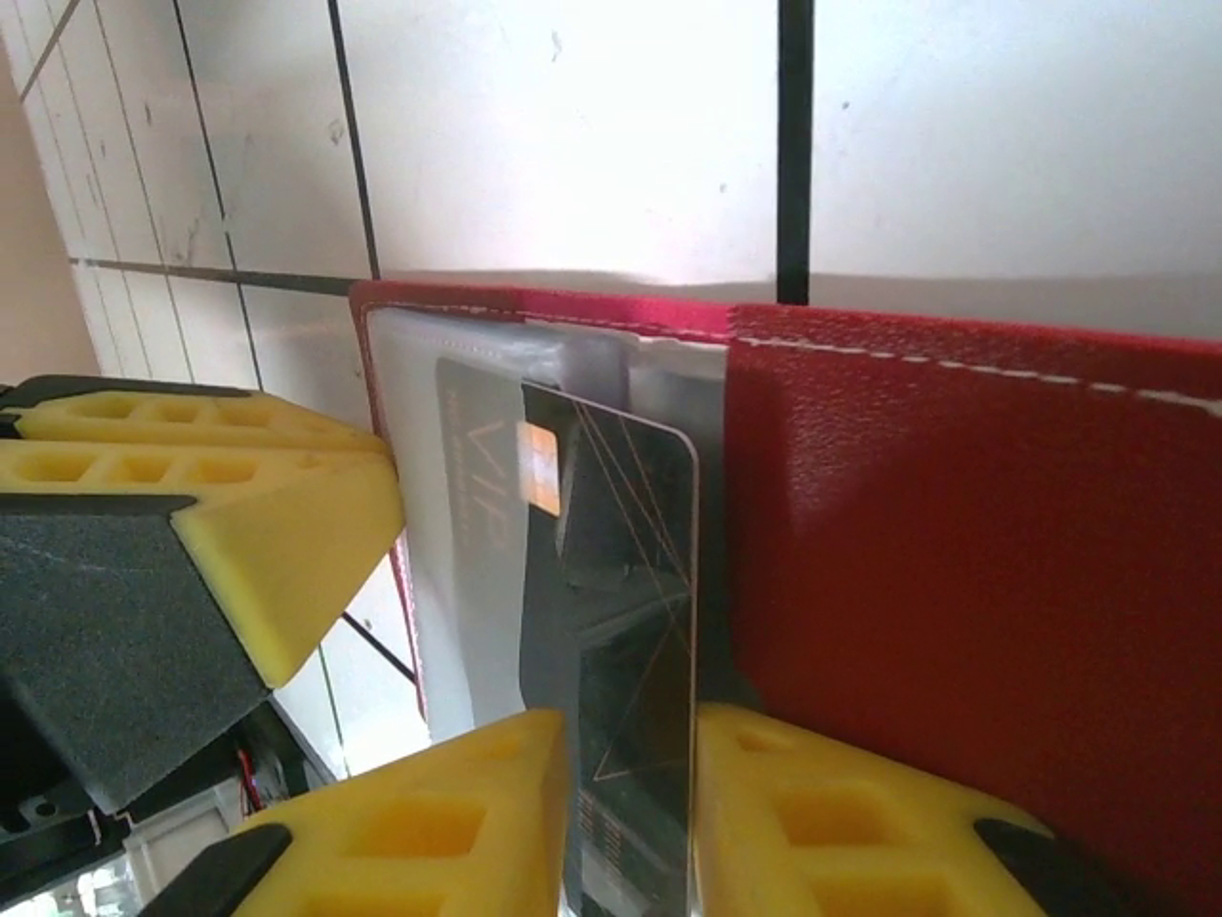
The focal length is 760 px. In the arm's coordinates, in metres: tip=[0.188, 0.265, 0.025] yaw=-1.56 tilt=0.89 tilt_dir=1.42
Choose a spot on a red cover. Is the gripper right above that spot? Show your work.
Red cover: at (978, 507)
Where the gripper would land: (644, 735)
Offset right in the picture ≈ 0.034 m
Offset up in the picture ≈ 0.040 m
Picture right, in the arm's axes = (cos(yaw), sin(yaw)) = (cos(-1.56), sin(-1.56)) = (0.011, -1.000)
Picture up, in the arm's axes = (-sin(yaw), cos(yaw)) = (1.000, 0.011)
Move = offset right × picture right + offset up × picture up = 0.034 × (0.011, -1.000) + 0.040 × (1.000, 0.011) = (0.040, -0.034) m
New position = tip + move = (0.188, 0.265) + (0.040, -0.034) = (0.228, 0.231) m
Distance to move = √(0.040² + (-0.034)²) = 0.052 m
Lined up (within 0.02 m)? 0.052 ≥ 0.02, so no
